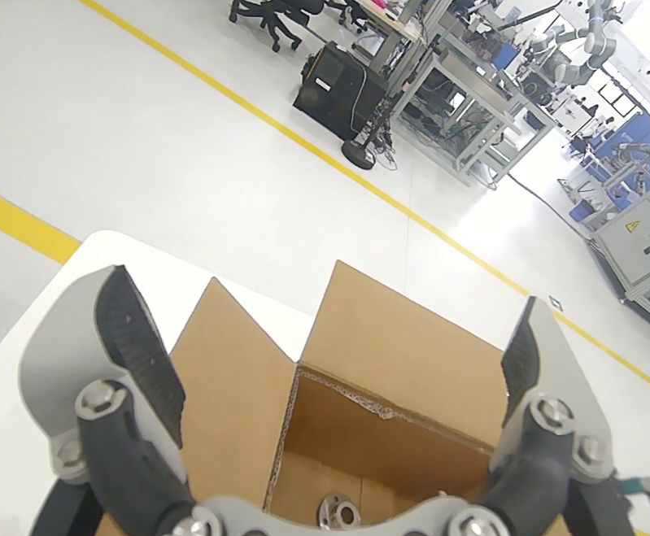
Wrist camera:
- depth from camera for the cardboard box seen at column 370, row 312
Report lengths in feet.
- around 1.4 feet
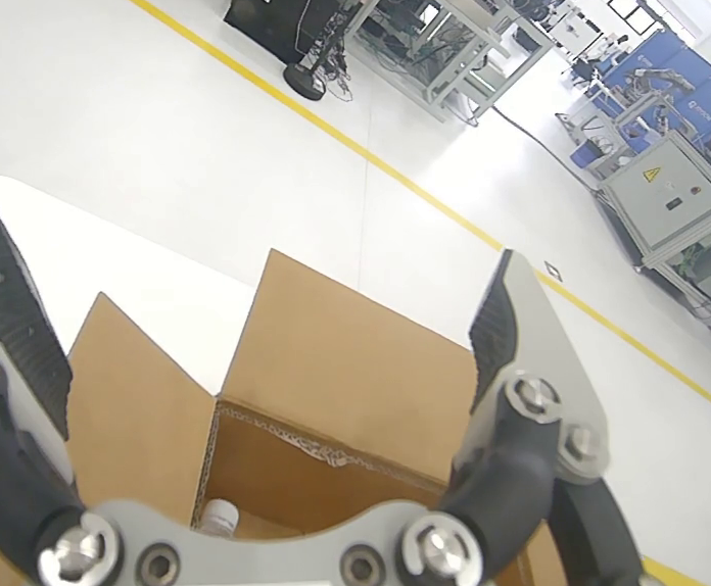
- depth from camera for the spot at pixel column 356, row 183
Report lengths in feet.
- around 7.9 feet
